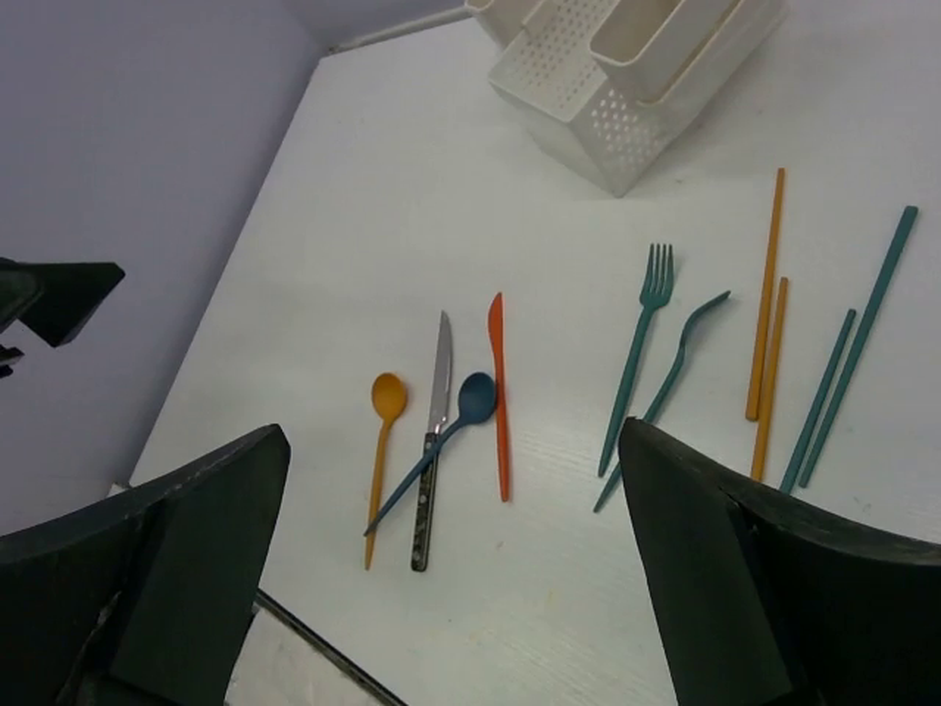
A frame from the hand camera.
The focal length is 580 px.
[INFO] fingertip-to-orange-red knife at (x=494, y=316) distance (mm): 375
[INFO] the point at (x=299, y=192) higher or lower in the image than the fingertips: higher
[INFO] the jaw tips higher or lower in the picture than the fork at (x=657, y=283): lower
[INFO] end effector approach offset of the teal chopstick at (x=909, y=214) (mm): 214
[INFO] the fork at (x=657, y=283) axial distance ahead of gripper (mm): 242
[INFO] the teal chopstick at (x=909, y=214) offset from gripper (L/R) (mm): right: 276
